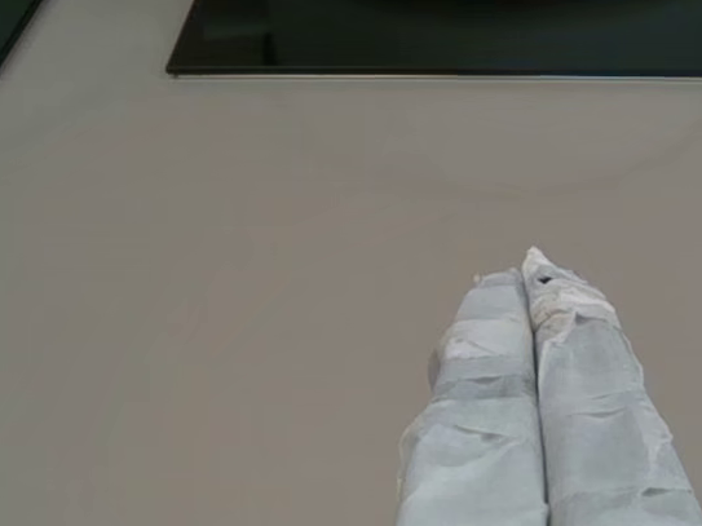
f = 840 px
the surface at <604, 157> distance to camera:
34.2 centimeters
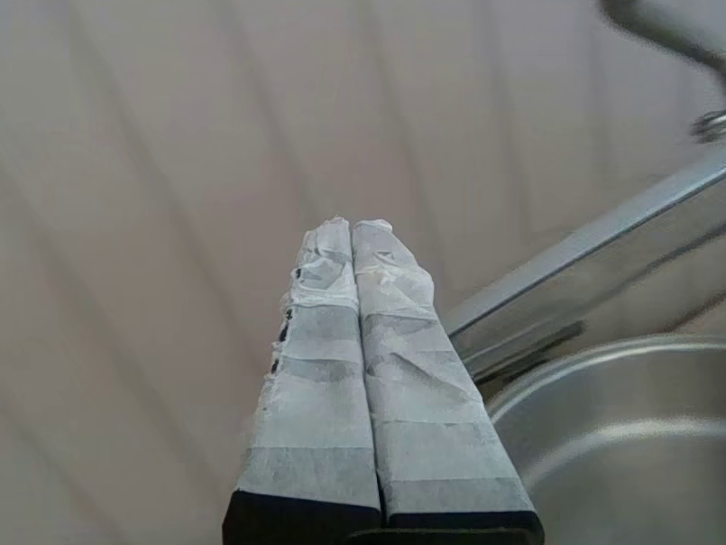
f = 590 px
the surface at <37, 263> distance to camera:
30.8 centimeters
